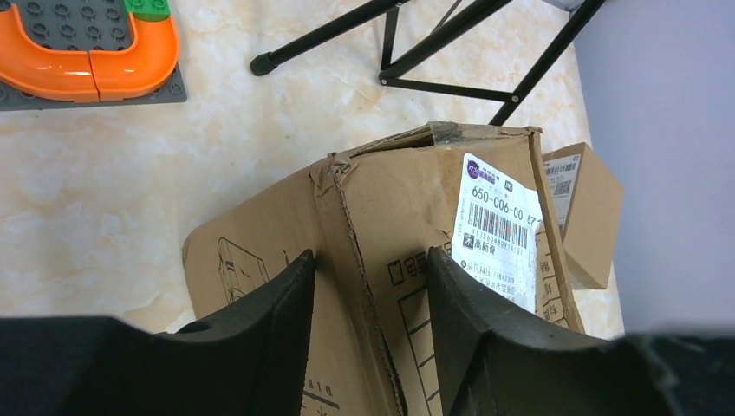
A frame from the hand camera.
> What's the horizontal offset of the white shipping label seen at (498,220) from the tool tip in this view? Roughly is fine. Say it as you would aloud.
sixty millimetres right
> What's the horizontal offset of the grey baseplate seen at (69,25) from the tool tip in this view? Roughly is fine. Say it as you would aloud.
two hundred thirty-two millimetres left
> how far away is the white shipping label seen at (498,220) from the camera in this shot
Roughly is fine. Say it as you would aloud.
one hundred eighty millimetres
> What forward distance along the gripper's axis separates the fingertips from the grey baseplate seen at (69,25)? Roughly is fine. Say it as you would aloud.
two hundred six millimetres
